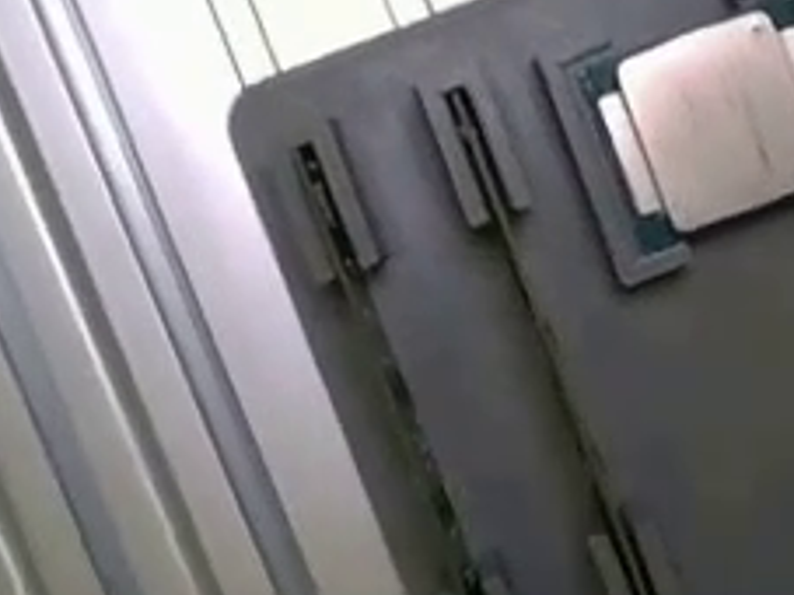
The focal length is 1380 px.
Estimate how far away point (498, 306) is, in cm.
32.7
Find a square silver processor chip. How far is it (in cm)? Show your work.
Location: (722, 106)
Endpoints: (688, 37), (750, 208)
Size in the image = √((750 - 688)² + (208 - 37)²) = 182 px
Physical size ≈ 4.1 cm
Depth = focal length · physical size / size in the image = 1380 · 4.1 / 182 = 31.1 cm
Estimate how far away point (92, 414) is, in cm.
33.6
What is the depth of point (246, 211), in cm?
33.3
